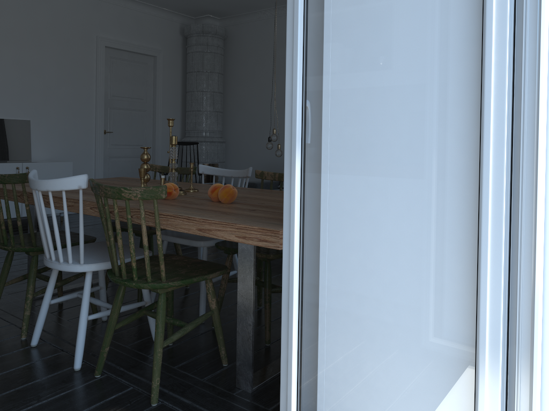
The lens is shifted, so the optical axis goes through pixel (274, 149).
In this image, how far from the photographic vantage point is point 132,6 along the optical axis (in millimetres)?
7087

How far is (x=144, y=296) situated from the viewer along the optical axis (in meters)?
2.29

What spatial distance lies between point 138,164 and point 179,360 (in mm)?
5497

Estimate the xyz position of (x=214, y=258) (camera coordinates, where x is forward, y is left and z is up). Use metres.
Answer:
(4.04, 0.52, -0.93)

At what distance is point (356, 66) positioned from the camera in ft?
54.6

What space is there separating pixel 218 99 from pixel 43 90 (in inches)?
103

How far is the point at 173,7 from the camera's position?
7.34 m

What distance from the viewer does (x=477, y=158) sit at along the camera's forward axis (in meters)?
16.4

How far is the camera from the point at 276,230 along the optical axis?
146 centimetres

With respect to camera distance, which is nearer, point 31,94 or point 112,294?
point 112,294

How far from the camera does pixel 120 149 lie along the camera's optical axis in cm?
705

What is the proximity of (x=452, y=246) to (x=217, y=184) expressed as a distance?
1564 cm

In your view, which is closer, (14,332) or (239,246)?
(239,246)

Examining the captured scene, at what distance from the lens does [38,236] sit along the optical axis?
105 inches

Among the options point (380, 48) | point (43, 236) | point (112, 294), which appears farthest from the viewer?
point (380, 48)

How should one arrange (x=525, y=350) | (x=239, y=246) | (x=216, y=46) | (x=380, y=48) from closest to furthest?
(x=525, y=350)
(x=239, y=246)
(x=216, y=46)
(x=380, y=48)

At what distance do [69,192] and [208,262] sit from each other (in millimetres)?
854

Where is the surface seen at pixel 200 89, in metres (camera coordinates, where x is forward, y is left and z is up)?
(7.56, 1.18, 0.97)

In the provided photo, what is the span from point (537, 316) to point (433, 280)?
16.3 metres

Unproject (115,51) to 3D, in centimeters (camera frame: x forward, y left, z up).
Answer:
(693, 234, 144)

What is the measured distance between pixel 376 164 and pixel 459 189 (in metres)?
2.97

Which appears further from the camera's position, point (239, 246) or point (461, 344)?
point (461, 344)

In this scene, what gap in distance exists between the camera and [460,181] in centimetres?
1645
